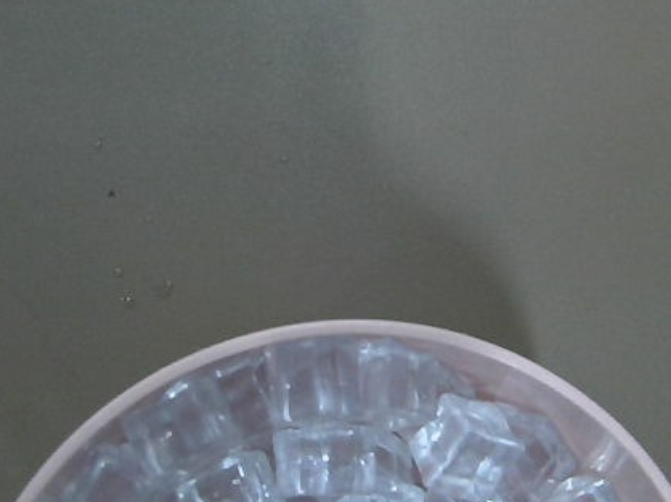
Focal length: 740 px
Input: From the camera's point of view, is the spot at (448, 480) or the spot at (39, 273) farther away?
Output: The spot at (39, 273) is further.
Input: From the camera's point of view, is the spot at (533, 497) or the spot at (124, 167) farther away?
Output: The spot at (124, 167) is further.
Input: From the camera's point of view, is the spot at (381, 255) or the spot at (154, 453) farther away?
Output: The spot at (381, 255) is further.
